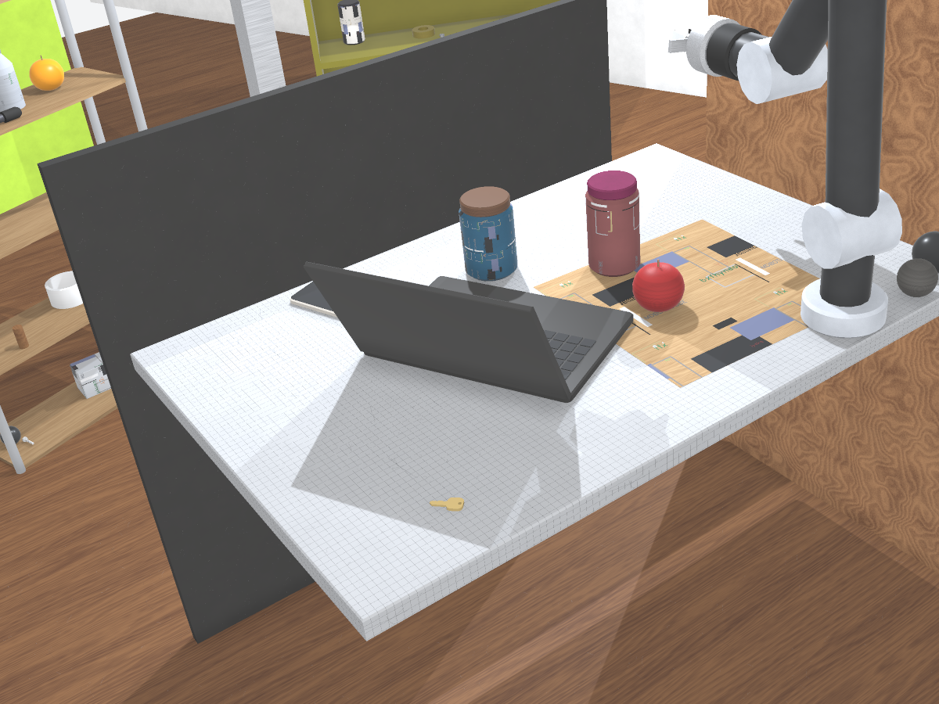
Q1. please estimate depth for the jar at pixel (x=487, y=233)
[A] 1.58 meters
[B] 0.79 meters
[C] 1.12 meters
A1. A

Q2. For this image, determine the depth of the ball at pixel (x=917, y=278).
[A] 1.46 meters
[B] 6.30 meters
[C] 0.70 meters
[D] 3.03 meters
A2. A

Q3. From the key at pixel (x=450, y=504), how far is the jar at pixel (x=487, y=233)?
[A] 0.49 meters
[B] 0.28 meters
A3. A

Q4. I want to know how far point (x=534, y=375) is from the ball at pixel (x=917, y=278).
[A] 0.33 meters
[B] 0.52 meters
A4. B

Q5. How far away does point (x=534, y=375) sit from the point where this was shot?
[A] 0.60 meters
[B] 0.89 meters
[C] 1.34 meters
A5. C

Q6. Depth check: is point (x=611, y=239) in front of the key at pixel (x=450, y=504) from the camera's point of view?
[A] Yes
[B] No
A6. B

